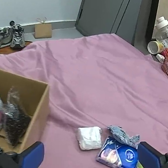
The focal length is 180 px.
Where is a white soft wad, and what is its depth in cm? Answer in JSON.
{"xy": [90, 138], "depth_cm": 32.3}
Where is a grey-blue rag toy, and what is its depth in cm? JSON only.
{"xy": [121, 133], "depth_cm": 32.0}
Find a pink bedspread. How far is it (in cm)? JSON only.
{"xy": [105, 85], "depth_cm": 46.7}
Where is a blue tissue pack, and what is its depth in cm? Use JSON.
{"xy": [117, 155], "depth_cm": 31.1}
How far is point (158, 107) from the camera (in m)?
0.462
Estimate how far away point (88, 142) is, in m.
0.320
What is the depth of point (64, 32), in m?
1.559
